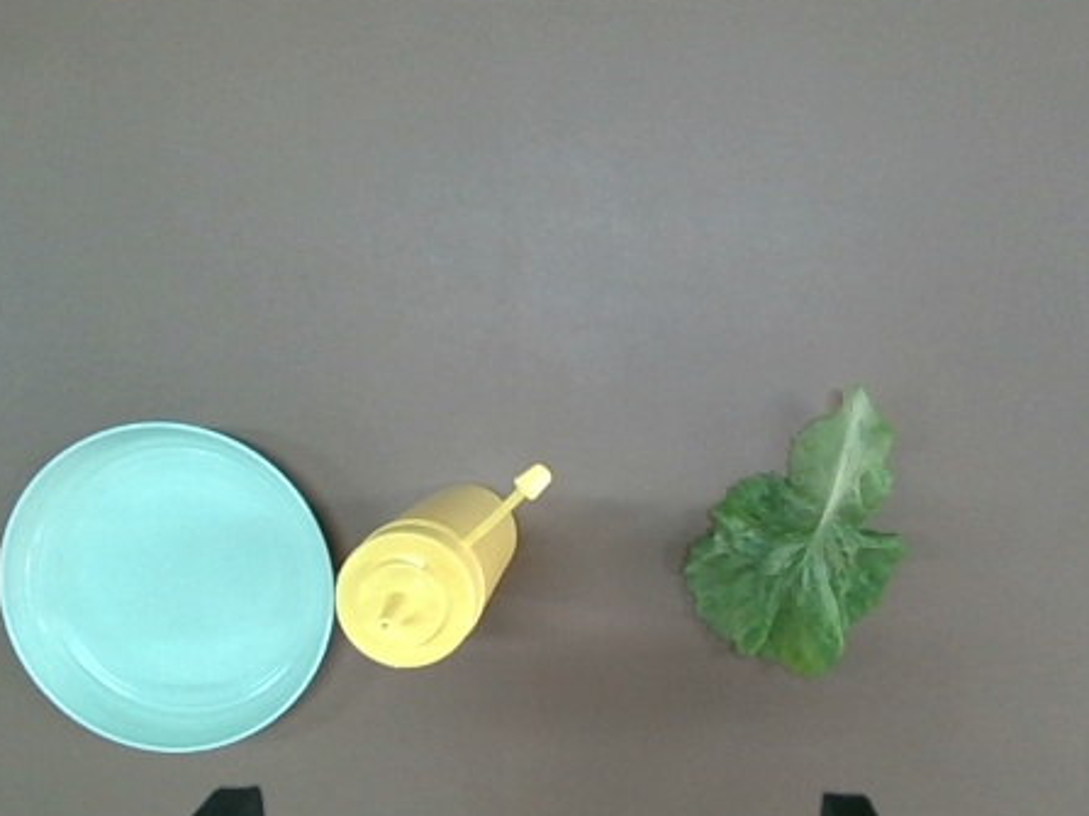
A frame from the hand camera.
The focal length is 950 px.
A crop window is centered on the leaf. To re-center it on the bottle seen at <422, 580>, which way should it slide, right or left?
left

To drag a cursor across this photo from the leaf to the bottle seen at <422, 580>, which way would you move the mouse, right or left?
left

